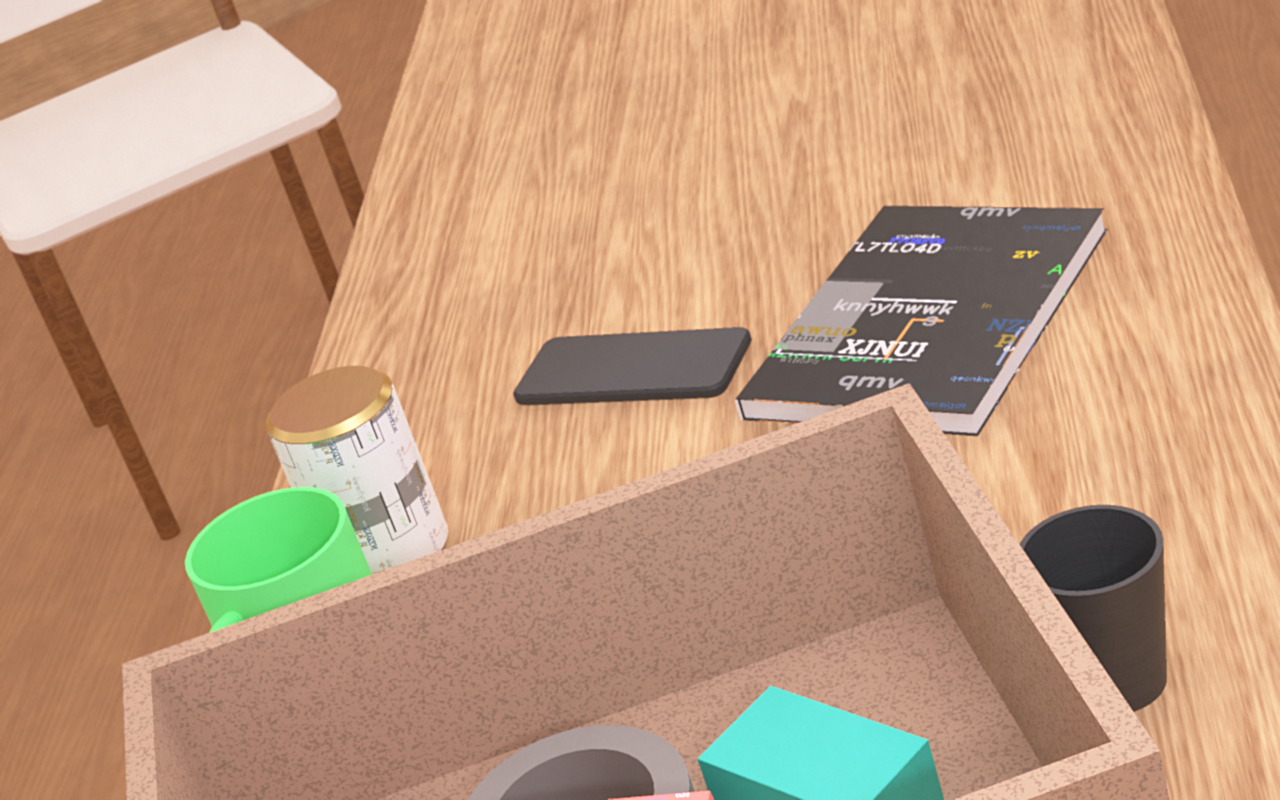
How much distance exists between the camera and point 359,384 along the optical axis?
1.291 metres

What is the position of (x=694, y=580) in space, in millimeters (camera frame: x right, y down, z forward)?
(27, 88, 1132)

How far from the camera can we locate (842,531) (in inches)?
44.76

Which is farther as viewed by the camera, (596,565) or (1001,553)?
(596,565)

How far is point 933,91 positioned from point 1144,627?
707mm

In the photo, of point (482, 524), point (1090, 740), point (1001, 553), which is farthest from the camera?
point (482, 524)

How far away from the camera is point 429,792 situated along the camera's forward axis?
114.6 centimetres

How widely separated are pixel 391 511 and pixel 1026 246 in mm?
423

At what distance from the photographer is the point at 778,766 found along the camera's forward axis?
3.377ft

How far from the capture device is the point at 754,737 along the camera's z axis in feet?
3.446

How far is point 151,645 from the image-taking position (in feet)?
9.114

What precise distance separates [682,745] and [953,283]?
400mm

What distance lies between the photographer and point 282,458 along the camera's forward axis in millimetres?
1282

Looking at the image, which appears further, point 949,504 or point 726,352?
point 726,352

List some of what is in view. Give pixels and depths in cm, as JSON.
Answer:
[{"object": "book", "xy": [928, 313], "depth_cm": 137.6}, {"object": "can", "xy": [360, 461], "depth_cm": 126.9}]

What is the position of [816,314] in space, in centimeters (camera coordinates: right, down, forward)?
(10.8, -5.2, 141.1)

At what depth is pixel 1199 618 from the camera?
1105 millimetres

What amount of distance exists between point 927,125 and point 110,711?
57.08 inches
